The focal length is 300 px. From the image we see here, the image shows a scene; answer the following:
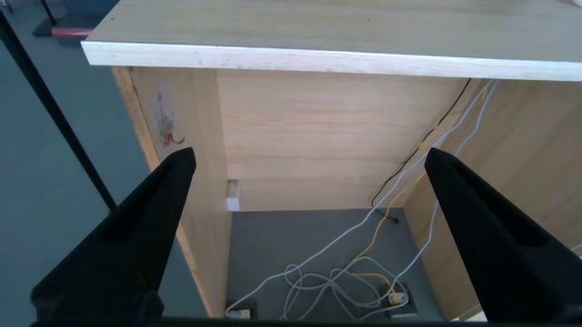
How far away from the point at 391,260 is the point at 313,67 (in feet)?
3.598

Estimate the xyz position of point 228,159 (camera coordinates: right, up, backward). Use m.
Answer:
(-0.210, 0.048, -1.016)

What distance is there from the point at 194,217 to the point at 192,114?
17.3 cm

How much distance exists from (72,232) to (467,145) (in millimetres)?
1397

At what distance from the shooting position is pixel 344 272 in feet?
3.726

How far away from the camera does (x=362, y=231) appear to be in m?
1.248

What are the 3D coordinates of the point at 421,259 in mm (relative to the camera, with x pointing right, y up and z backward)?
(504, -332, -1202)

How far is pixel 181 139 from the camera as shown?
0.433m

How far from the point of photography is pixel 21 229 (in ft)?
3.695

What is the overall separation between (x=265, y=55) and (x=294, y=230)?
41.38 inches

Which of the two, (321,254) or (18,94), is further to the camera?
(18,94)

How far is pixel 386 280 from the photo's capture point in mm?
1135

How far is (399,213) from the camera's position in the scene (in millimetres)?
1313

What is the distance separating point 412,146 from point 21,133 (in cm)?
168.2

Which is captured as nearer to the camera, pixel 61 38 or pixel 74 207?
pixel 74 207

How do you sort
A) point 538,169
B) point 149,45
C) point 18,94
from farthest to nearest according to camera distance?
1. point 18,94
2. point 538,169
3. point 149,45

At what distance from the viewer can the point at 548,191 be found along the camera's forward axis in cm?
70.6

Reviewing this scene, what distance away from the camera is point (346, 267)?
1.151m

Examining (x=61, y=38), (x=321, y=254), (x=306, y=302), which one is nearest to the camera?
(x=306, y=302)

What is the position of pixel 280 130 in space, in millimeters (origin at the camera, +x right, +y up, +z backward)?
(-36, 135, -946)

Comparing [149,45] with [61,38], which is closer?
[149,45]

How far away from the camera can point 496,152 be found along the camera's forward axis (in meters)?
0.845

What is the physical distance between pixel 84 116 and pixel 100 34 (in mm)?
1515
